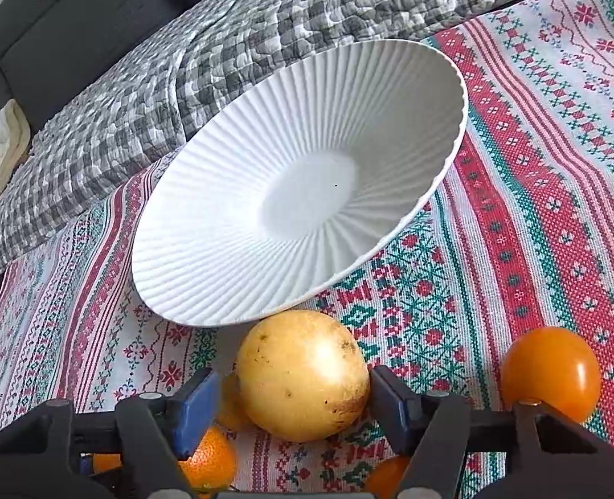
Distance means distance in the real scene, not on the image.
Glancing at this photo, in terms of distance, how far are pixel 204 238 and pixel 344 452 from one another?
0.16 meters

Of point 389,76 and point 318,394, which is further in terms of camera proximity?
point 389,76

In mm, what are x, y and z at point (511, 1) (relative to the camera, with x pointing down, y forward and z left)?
(-177, 238, -145)

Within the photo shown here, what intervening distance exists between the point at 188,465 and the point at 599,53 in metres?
0.31

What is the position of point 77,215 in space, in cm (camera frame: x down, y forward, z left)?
(-4.5, 45.8, 27.6)

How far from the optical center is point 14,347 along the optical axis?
0.36 metres

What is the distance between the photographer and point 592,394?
99mm

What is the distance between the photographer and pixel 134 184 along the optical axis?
1.260 feet

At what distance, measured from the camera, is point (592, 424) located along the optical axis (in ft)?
0.34

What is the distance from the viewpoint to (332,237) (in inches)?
7.87

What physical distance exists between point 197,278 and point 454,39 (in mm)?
221

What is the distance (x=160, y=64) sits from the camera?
0.42 metres

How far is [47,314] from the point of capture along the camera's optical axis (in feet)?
1.19

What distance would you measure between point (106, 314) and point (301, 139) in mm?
189

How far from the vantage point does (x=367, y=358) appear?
6.62 inches

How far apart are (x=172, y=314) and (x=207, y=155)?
0.14 meters

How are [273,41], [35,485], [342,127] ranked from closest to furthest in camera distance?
[35,485] → [342,127] → [273,41]

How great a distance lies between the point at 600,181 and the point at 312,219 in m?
0.15

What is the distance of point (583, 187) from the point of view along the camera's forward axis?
0.15 m

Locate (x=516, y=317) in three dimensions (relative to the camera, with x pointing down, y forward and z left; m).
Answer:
(0.024, 0.145, -0.079)

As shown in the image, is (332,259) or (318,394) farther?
(332,259)

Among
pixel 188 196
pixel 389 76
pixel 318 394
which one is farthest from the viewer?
pixel 188 196
